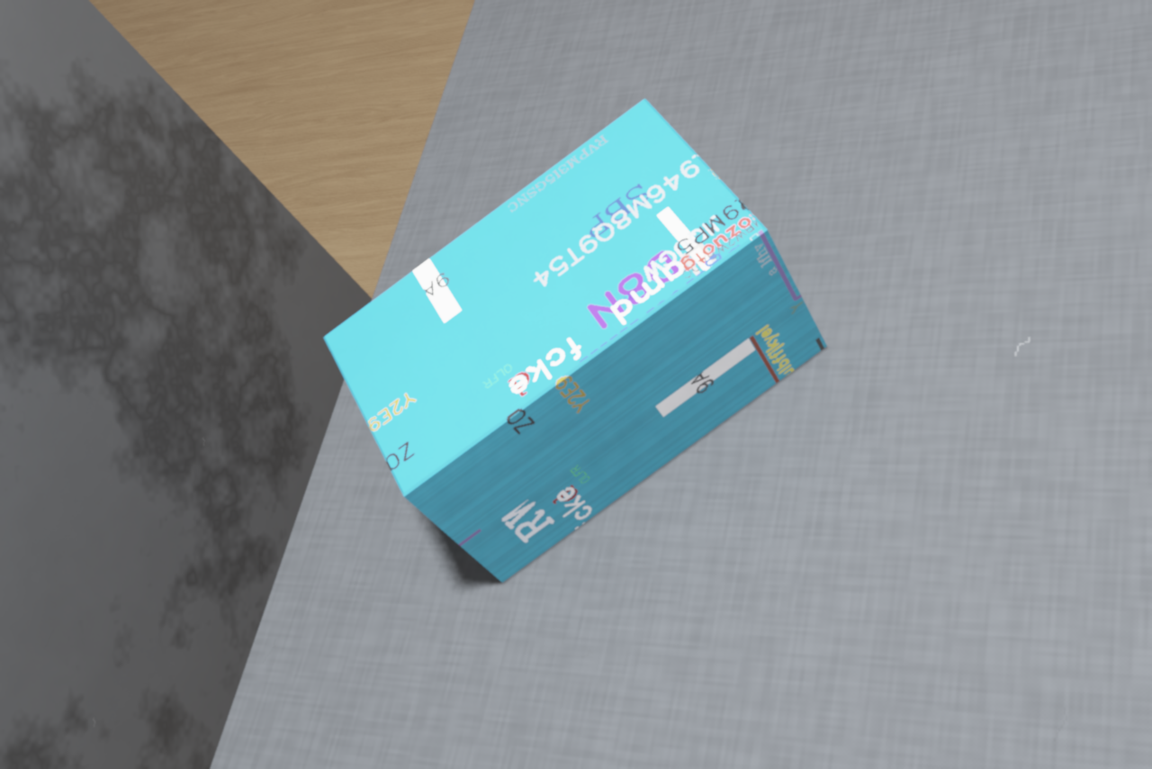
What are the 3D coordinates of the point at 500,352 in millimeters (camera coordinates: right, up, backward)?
(-23, 10, -418)

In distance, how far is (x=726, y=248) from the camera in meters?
0.40

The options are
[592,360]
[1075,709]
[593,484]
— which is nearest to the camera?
[1075,709]

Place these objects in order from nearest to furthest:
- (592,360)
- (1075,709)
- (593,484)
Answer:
(1075,709)
(592,360)
(593,484)

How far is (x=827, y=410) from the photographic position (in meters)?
0.44

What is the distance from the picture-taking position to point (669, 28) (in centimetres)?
56.5

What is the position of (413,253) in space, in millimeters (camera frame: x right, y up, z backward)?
(-67, 54, -559)

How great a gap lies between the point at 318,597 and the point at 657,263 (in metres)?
0.18

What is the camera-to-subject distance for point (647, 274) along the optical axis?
41.0cm

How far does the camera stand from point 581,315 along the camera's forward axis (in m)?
0.41

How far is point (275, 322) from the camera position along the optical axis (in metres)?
0.93

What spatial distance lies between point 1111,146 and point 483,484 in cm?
23.2

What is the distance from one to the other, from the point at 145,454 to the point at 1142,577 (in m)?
0.61

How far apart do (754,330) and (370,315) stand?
0.13 meters

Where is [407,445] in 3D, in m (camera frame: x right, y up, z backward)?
(-0.052, -0.019, -0.415)

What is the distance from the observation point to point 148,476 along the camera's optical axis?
819 millimetres

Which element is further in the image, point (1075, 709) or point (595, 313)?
point (595, 313)

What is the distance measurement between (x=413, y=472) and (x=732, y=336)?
107mm

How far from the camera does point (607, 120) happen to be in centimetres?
55.2

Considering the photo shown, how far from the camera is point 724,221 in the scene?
16.06 inches

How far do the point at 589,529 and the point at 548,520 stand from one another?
0.02 meters

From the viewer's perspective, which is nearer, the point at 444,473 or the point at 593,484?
the point at 444,473

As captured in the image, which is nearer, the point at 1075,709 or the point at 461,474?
the point at 1075,709
